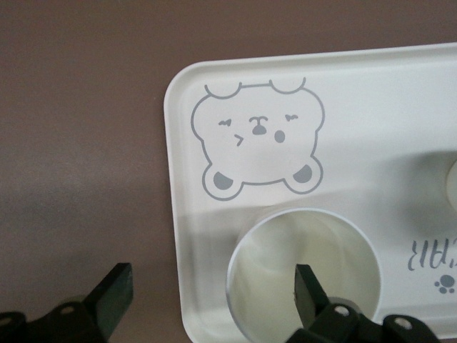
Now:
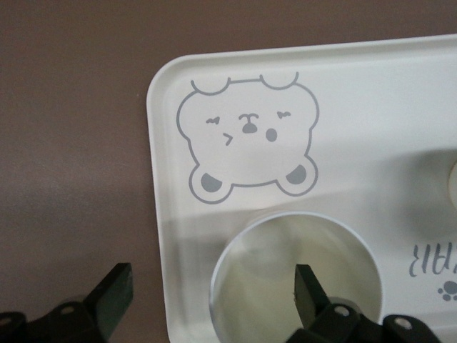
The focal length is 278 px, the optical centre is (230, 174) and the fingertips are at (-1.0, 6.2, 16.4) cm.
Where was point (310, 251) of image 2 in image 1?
[315, 245]
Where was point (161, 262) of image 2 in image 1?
[176, 255]
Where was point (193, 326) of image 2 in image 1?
[205, 313]
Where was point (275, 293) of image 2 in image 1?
[282, 284]
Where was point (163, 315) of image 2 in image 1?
[177, 304]
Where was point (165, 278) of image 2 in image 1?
[180, 269]
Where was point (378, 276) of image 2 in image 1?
[378, 270]
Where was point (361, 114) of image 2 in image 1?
[365, 117]
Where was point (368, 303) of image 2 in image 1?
[367, 296]
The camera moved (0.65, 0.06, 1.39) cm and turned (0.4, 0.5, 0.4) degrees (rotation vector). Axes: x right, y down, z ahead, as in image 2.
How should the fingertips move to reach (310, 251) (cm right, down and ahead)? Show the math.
Match in image 1: (315, 245)
Lens distortion: small
Without the rotation = (315, 245) rotated by (-0.4, -0.5, -0.4) degrees = (313, 246)
Disparity in y = 246 - 251 = -5 px, too small to triangulate
Estimated depth ≈ 19.7 cm
Right of the camera = (x - centre x) · depth / focal length = (310 - 230) · 19.7 / 278 = 5.7 cm
Down from the camera = (y - centre y) · depth / focal length = (251 - 174) · 19.7 / 278 = 5.5 cm
Offset = (right, down, depth) - fingertips = (5.7, 5.5, 19.7) - (-1.0, 6.2, 16.4) = (6.7, -0.7, 3.3) cm
Between the fingers? no
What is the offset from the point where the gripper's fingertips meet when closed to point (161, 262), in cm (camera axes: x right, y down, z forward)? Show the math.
Match in image 1: (176, 255)
Lens distortion: small
Without the rotation = (176, 255) rotated by (-0.4, -0.5, -0.4) degrees = (174, 258)
Disparity in x = 174 - 161 = 13 px
Pixels from centre = 174 - 230 = -56 px
Depth = (focal length · move right - pixels from centre · move ahead) / disparity = (278 · 0.65 - (-56) · 1.39) / 13 = (180.7 - (-77.84)) / 13 = 258.54 / 13 = 19.9 cm
Right of the camera = (x - centre x) · depth / focal length = (161 - 230) · 19.9 / 278 = -4.9 cm
Down from the camera = (y - centre y) · depth / focal length = (262 - 174) · 19.9 / 278 = 6.3 cm
Offset = (right, down, depth) - fingertips = (-4.9, 6.3, 19.9) - (-1.0, 6.2, 16.4) = (-3.9, 0.1, 3.5) cm
Between the fingers? no
